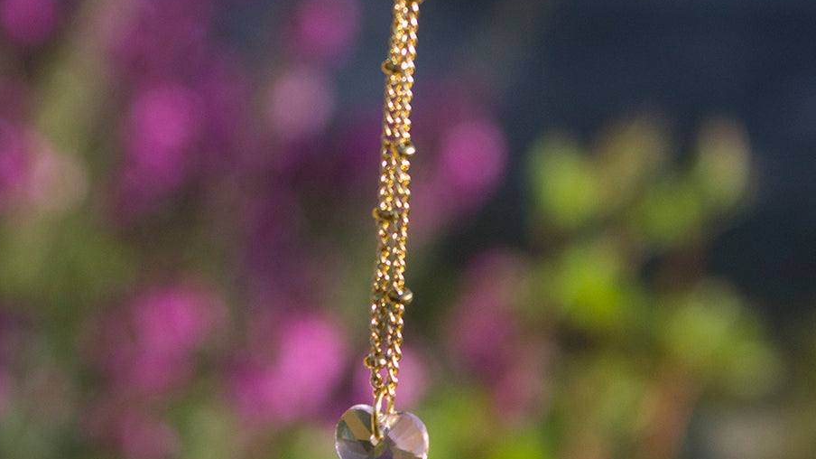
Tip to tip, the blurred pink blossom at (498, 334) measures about 36 mm.
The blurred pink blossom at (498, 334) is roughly 18 mm across.
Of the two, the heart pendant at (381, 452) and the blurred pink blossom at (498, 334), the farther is the blurred pink blossom.
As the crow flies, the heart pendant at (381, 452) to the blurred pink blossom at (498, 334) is 170 mm.
